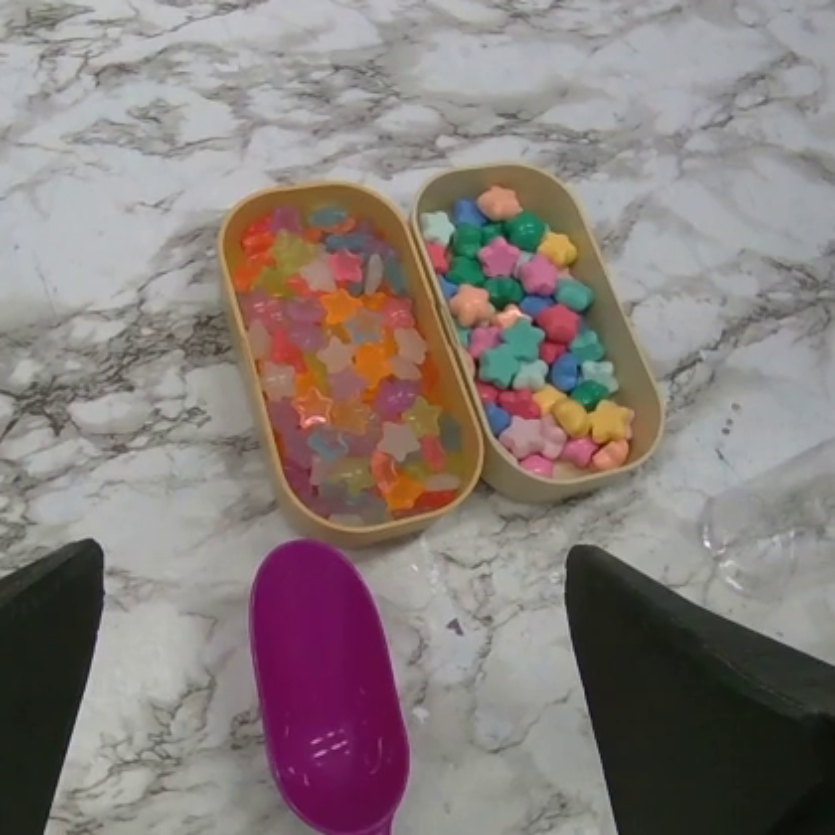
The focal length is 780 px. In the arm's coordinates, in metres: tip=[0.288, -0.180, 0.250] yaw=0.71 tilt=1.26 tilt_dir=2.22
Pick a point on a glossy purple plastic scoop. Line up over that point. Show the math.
Glossy purple plastic scoop: pixel (336, 746)
Where the gripper would land: (263, 674)
Gap right in the picture ≈ 0.036 m
Gap up in the picture ≈ -0.027 m
Picture right, in the arm's axes = (cos(yaw), sin(yaw)) = (cos(0.71), sin(0.71)) = (0.758, 0.652)
Picture up, in the arm's axes = (-sin(yaw), cos(yaw)) = (-0.652, 0.758)
Move = gap right × picture right + gap up × picture up = 0.036 × (0.758, 0.652) + (-0.027) × (-0.652, 0.758) = (0.045, 0.003) m
Target = tip + move = (0.288, -0.180) + (0.045, 0.003) = (0.333, -0.177) m
Distance to move = √(0.045² + 0.003²) = 0.045 m
Lined up before the move (within 0.02 m)? 0.045 ≥ 0.02, so no
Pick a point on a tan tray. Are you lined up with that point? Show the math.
Tan tray: pixel (358, 199)
Where the gripper would land: (263, 674)
Gap right in the picture ≈ 0.039 m
Gap up in the picture ≈ 0.250 m
Picture right, in the arm's axes = (cos(yaw), sin(yaw)) = (cos(0.71), sin(0.71)) = (0.758, 0.652)
Picture up, in the arm's axes = (-sin(yaw), cos(yaw)) = (-0.652, 0.758)
Move = gap right × picture right + gap up × picture up = 0.039 × (0.758, 0.652) + 0.250 × (-0.652, 0.758) = (-0.133, 0.215) m
Target = tip + move = (0.288, -0.180) + (-0.133, 0.215) = (0.155, 0.035) m
Distance to move = √((-0.133)² + 0.215²) = 0.253 m
Lined up (within 0.02 m)? 0.253 ≥ 0.02, so no
